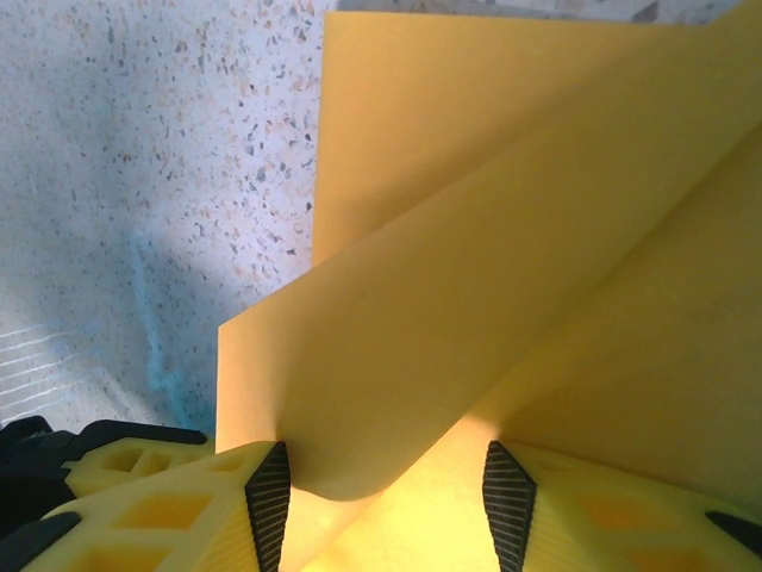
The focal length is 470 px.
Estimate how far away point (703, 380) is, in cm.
6.6
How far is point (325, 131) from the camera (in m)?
0.089
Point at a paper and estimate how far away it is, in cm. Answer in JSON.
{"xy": [538, 205], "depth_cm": 6.4}
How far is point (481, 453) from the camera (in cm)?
9.1
